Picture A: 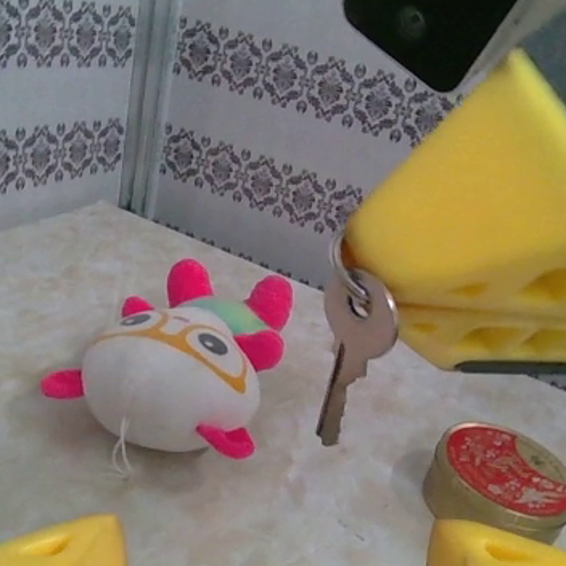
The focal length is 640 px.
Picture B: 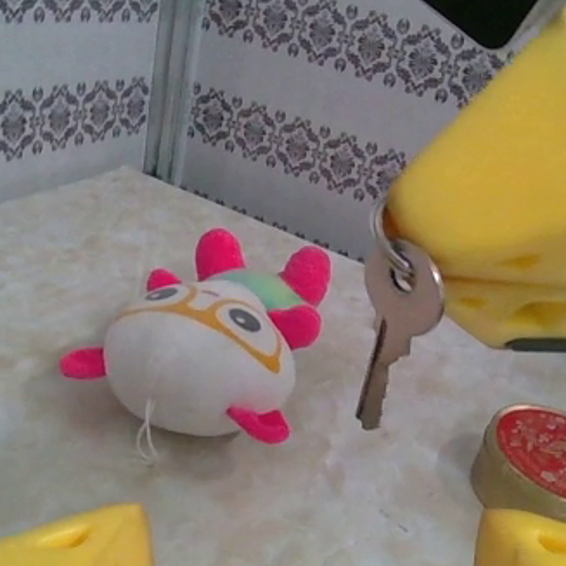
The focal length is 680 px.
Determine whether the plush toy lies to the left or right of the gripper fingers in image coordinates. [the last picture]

left

